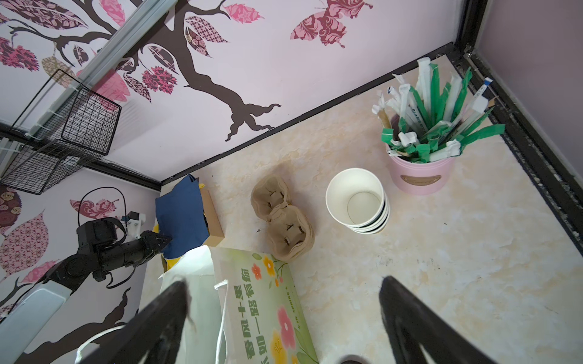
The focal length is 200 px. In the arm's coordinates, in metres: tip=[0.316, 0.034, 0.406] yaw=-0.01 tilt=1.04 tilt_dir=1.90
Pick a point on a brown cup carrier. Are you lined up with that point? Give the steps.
Brown cup carrier: pixel (290, 231)
Where the gripper would land, going straight down: (380, 287)
Error right in the picture ~ -0.180 m
Error up in the picture ~ 0.114 m
Picture right, in the arm's axes = (cos(yaw), sin(yaw)) = (cos(-0.01), sin(-0.01)) = (1.000, -0.010)
Picture up, in the arm's axes = (-sin(yaw), cos(yaw)) = (0.010, 1.000)
Move = error right * picture right + error up * picture up = -0.180 * (1.000, -0.010) + 0.114 * (0.010, 1.000) = (-0.179, 0.116) m
New position = tip + move = (0.316, 0.034) + (-0.179, 0.116) = (0.137, 0.150) m
Length of the move = sqrt((-0.179)**2 + 0.116**2) = 0.213 m
Lined up (within 0.02 m)? 0.213 >= 0.02, so no
